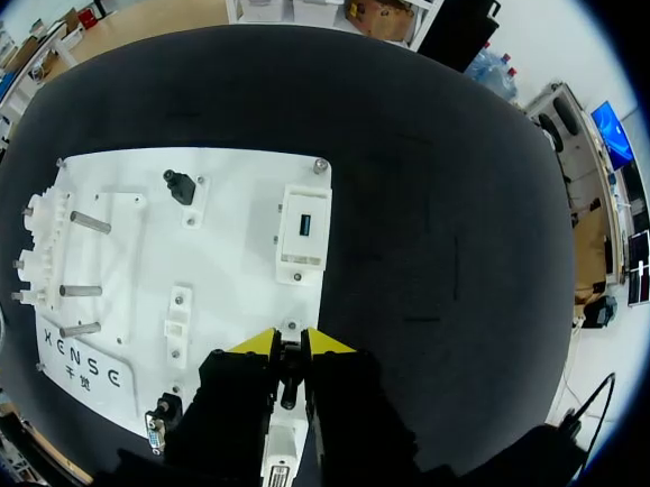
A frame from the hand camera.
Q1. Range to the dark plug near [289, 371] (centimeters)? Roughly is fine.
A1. 9 cm

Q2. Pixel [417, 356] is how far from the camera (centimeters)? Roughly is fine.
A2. 16 cm

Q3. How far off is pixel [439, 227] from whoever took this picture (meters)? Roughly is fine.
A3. 0.18 m

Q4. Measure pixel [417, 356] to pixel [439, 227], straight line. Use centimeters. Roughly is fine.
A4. 10 cm

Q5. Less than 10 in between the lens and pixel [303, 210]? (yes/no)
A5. Yes

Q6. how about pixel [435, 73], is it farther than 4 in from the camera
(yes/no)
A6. Yes

